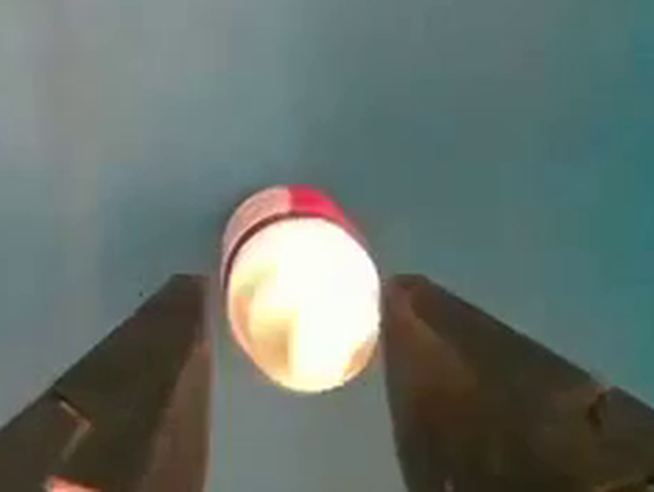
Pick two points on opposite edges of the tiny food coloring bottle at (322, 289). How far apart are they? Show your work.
Physical size: about 1.7 cm
Opposite edges: (222, 289), (381, 289)
Size in pixels = 381 - 222 = 159 px
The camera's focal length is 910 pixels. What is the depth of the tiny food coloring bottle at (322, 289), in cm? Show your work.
Depth = focal length * physical size / size in pixels = 910 * 1.7 / 159 = 9.7 cm
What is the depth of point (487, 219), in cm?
13.5
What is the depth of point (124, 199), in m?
0.136
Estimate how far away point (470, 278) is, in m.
0.136
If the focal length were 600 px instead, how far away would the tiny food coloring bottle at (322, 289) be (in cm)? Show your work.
Depth = focal length * physical size / size in pixels = 600 * 1.7 / 159 = 6.4 cm
